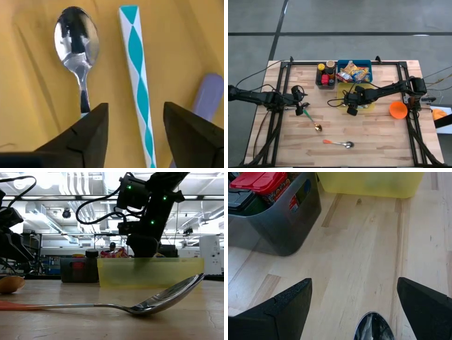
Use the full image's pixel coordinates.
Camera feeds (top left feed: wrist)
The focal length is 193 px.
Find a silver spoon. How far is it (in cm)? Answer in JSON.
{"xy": [76, 35], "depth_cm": 12.5}
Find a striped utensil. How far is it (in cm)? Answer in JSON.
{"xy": [137, 94], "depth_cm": 13.8}
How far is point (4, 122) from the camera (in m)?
0.126
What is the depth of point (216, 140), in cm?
6.4
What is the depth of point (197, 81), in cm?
15.7
